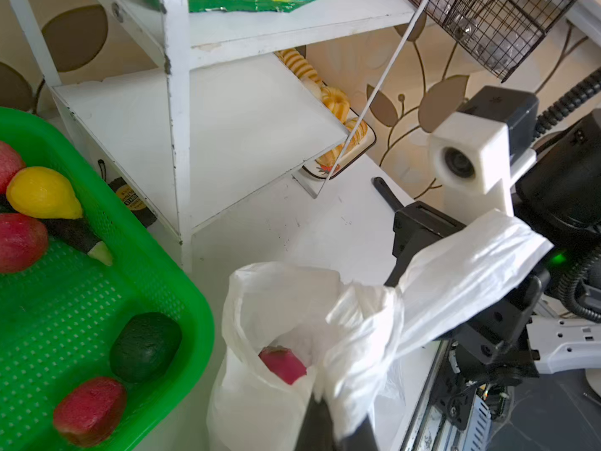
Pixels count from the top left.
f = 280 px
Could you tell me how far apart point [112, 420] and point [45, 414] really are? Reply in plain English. Taking depth into account, point [112, 420] and point [45, 414] are 0.080 metres apart.
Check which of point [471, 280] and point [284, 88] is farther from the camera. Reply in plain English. Comparing point [284, 88] and point [471, 280], the more distant object is point [284, 88].
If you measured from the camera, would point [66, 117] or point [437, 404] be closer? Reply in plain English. Depth-wise, of point [66, 117] and point [437, 404], the nearer is point [66, 117].
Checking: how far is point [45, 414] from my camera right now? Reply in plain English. The z-distance from the camera to point [45, 414] is 0.319 metres.
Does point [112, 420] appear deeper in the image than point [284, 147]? No
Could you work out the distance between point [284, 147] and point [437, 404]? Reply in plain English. From point [284, 147] to point [437, 404] it is 0.440 metres.
